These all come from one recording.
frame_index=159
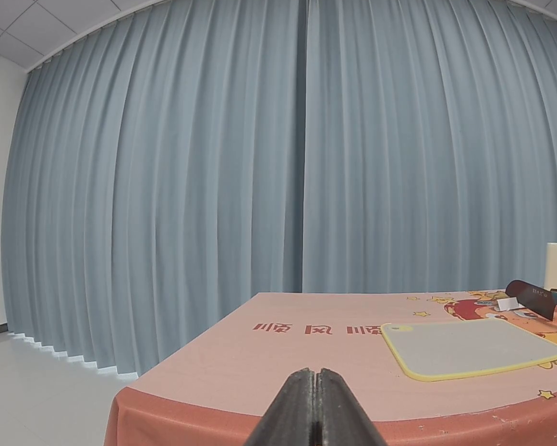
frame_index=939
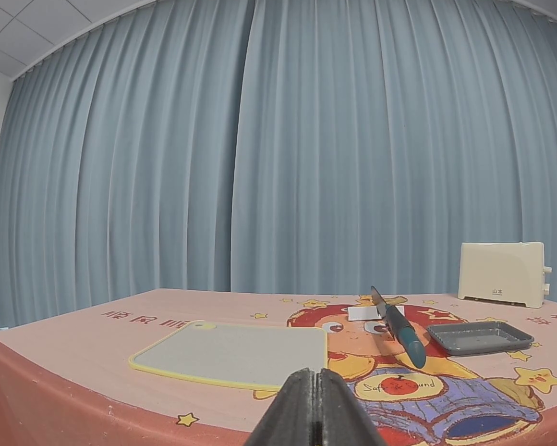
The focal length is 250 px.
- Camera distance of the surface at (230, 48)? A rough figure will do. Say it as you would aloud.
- one hundred thirty-six centimetres
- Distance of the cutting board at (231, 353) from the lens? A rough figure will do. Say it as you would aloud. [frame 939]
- thirty-one centimetres
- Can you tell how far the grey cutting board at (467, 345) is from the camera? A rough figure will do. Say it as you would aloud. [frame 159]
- twenty-seven centimetres
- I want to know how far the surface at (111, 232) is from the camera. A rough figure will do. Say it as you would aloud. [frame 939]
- one hundred forty-two centimetres
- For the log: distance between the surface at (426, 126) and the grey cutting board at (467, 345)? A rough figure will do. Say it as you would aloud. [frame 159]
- one hundred twenty-four centimetres
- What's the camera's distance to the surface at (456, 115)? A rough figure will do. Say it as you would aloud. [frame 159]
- one hundred twelve centimetres
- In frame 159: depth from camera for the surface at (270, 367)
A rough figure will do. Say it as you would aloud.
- twenty-seven centimetres
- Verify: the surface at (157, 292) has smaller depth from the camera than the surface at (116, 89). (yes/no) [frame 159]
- yes
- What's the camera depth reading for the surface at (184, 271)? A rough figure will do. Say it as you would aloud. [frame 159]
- one hundred thirty-one centimetres
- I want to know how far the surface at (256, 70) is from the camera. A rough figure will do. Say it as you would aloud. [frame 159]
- one hundred thirty-three centimetres
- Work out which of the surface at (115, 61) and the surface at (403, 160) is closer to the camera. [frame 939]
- the surface at (403, 160)
